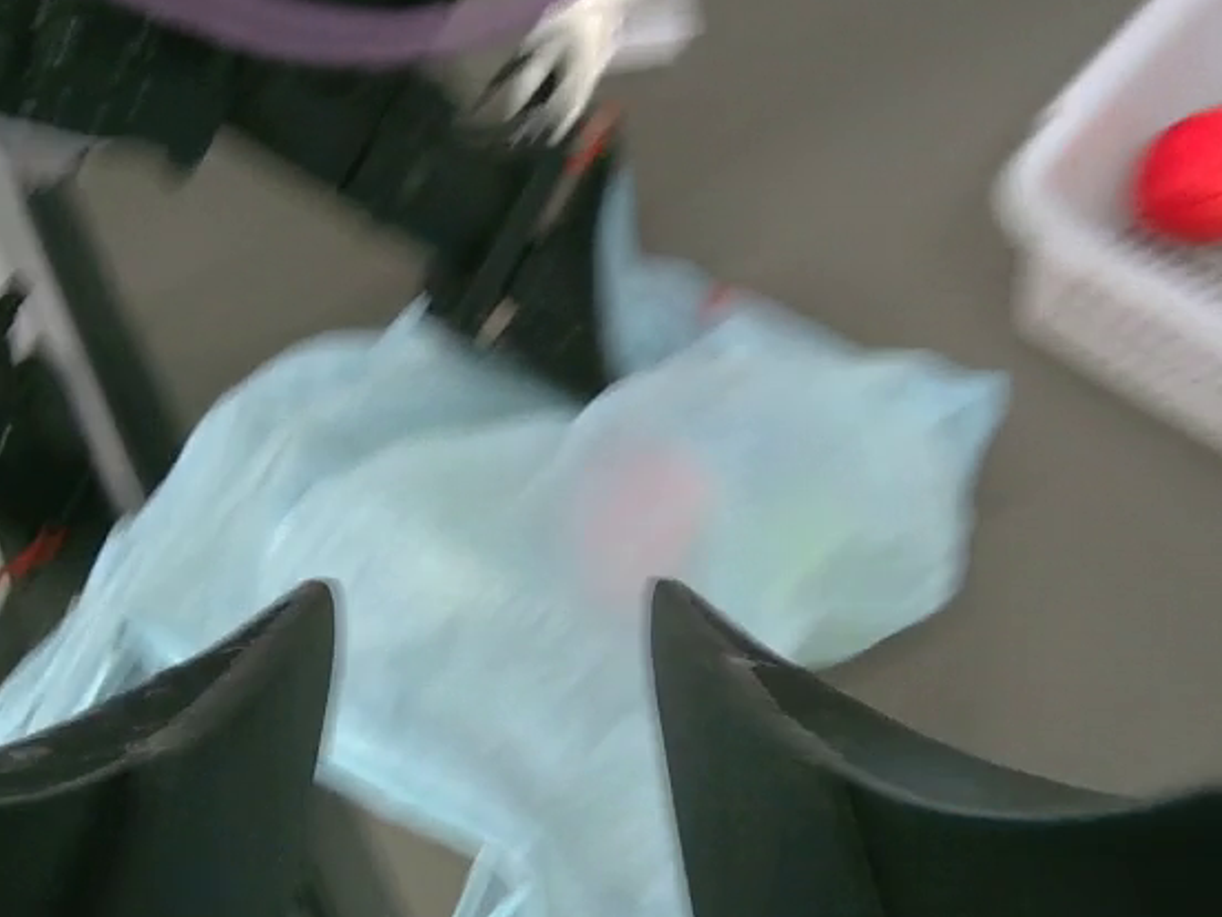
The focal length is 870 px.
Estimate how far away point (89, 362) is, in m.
0.533
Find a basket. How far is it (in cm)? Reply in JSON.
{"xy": [1105, 300], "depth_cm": 38.1}
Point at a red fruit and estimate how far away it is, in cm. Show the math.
Pixel: (1181, 173)
Opposite edges: (1177, 122), (1177, 238)
Span in the image = 238 - 122 = 116 px
Actual span ≈ 5.5 cm
Distance from the camera = focal length * actual span / span in the image = 870 * 5.5 / 116 = 41.2 cm
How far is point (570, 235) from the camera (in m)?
0.348
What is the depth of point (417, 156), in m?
0.310
